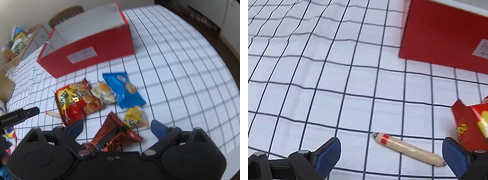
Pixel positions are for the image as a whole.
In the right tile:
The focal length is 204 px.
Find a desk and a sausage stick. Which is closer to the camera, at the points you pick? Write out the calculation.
Desk: pixel (291, 52), depth ≈ 28.1 cm
Sausage stick: pixel (409, 149), depth ≈ 22.2 cm
Depths: 22.2 < 28.1
Closer: sausage stick
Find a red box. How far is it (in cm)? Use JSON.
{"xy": [475, 47], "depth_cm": 25.7}
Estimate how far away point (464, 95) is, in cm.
28.2
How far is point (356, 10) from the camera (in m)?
0.352
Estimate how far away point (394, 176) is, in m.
0.211
